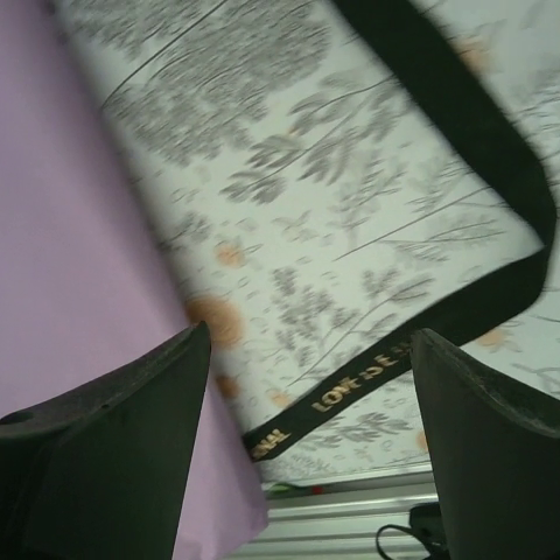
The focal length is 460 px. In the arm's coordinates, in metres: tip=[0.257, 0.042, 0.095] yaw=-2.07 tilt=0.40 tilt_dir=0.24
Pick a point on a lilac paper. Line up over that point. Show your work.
Lilac paper: pixel (57, 294)
Where the gripper would land: (361, 225)
Offset right in the image ≈ -0.149 m
Offset up in the image ≈ -0.040 m
Image right, in the arm's axes = (cos(yaw), sin(yaw)) = (cos(-2.07), sin(-2.07)) = (-0.479, -0.878)
Image up, in the arm's axes = (-sin(yaw), cos(yaw)) = (0.878, -0.479)
Move = offset right × image right + offset up × image up = -0.149 × (-0.479, -0.878) + (-0.040) × (0.878, -0.479) = (0.036, 0.150) m
Goal = tip + move = (0.257, 0.042) + (0.036, 0.150) = (0.293, 0.192) m
Length of the move = √(0.036² + 0.150²) = 0.154 m
Lined up before the move (within 0.02 m)? 0.154 ≥ 0.02, so no
